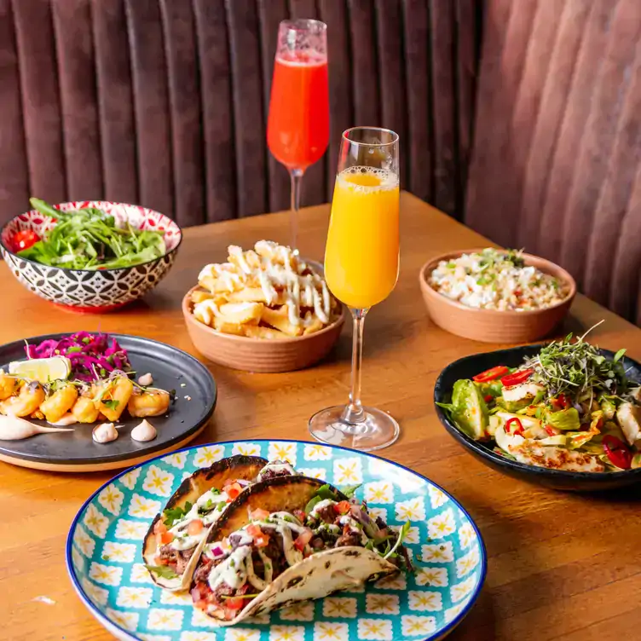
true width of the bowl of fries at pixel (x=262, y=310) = 13.6 cm.
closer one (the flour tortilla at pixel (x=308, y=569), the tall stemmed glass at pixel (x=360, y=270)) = The flour tortilla.
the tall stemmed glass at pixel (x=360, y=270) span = 24.1 cm.
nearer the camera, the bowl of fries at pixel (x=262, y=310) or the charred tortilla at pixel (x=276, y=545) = The charred tortilla.
